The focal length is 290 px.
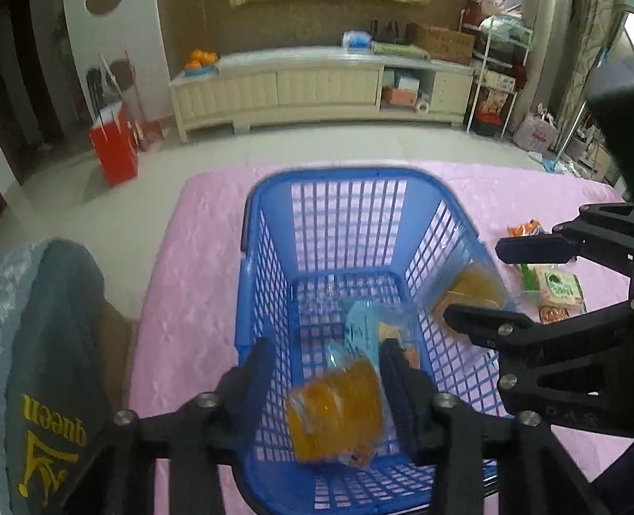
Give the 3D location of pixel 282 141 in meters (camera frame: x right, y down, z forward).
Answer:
(-0.179, -0.598, 1.415)

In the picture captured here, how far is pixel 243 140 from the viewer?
56.55 inches

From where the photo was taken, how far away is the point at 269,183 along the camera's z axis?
251 millimetres

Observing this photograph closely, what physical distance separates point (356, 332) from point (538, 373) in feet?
0.578

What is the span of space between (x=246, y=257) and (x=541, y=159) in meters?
2.038

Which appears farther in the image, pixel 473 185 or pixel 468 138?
pixel 468 138

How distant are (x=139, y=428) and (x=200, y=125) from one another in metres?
1.662

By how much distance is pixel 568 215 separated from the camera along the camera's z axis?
0.421m

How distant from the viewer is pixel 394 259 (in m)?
0.321

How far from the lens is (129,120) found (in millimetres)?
1367

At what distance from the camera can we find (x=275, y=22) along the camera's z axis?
4.240 feet

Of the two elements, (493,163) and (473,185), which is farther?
(493,163)

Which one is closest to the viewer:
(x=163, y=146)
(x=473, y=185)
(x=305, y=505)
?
(x=305, y=505)

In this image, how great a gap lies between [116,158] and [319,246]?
4.573 feet

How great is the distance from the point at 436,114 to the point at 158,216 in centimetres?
160.3

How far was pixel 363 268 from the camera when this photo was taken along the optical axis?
33.1 centimetres

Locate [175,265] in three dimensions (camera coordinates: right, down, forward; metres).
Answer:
(-0.185, 0.009, 0.352)

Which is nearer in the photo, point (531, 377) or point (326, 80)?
point (531, 377)

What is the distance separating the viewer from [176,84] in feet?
3.908

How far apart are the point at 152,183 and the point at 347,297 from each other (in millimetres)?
1316

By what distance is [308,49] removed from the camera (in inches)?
53.18

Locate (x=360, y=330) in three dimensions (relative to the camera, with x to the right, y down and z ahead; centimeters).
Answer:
(3.7, 6.2, 24.2)

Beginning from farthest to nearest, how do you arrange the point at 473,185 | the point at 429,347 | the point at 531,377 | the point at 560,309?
the point at 473,185, the point at 560,309, the point at 429,347, the point at 531,377
